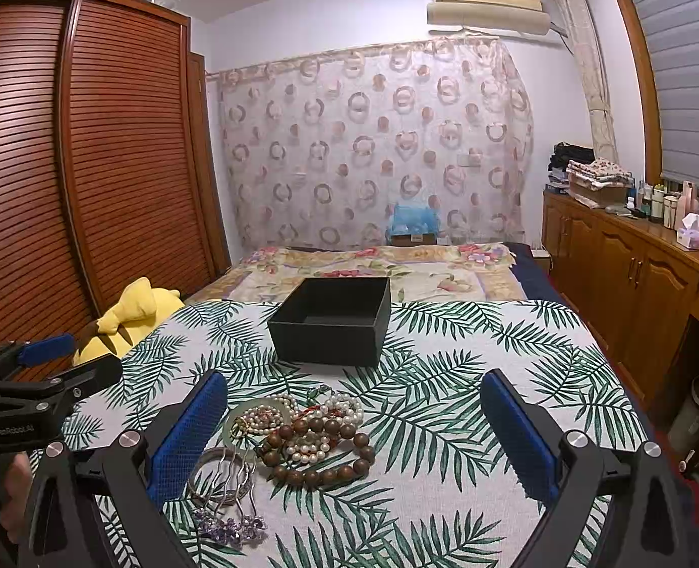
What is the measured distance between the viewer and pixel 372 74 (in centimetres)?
181.6

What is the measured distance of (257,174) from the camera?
224.0 cm

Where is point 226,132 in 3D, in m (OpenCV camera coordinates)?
(-0.990, -1.209, 2.142)

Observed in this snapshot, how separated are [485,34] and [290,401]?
8.079 feet

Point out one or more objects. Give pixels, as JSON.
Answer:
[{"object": "wooden wardrobe", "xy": [54, 173]}, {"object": "wooden cabinet", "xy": [639, 274]}]

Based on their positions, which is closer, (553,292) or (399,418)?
(399,418)

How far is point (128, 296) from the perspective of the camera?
2.252ft

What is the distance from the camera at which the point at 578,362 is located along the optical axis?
28.2 cm

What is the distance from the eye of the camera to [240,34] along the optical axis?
1811 millimetres

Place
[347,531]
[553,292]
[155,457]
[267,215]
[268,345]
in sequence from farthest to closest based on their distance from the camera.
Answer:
[267,215] → [553,292] → [268,345] → [347,531] → [155,457]

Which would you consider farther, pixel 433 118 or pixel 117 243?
pixel 433 118

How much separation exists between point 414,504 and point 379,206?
2140mm

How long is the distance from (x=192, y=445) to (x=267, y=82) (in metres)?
2.505

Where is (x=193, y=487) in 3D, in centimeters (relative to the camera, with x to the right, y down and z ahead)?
(-14.0, 18.0, 20.7)

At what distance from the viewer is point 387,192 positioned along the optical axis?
7.049 feet

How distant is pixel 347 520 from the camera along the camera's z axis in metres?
0.182

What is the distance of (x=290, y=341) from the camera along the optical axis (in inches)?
14.06

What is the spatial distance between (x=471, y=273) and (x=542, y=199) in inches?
49.86
